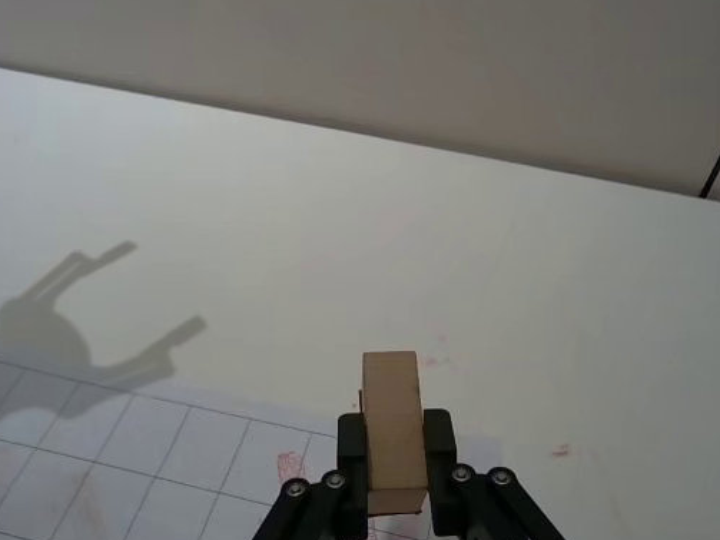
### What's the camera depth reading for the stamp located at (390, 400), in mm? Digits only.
165

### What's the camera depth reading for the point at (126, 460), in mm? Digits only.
278

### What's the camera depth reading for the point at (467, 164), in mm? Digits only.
417

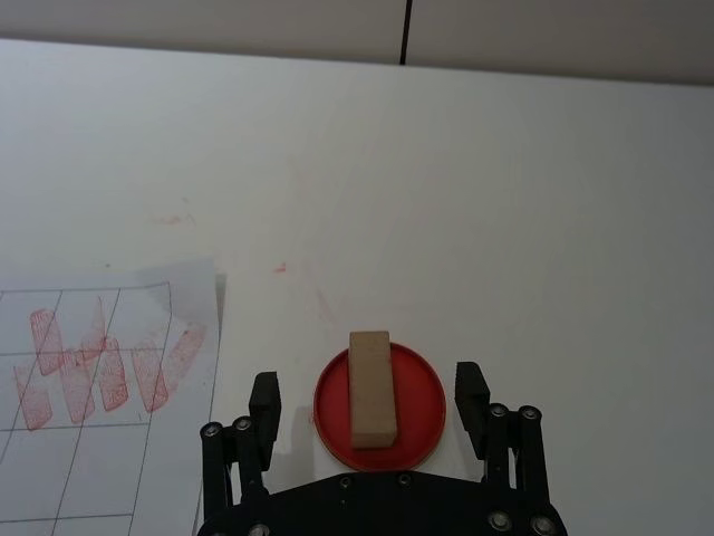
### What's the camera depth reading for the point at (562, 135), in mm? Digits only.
342

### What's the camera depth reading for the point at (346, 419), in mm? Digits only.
217

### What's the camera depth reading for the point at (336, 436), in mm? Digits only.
213

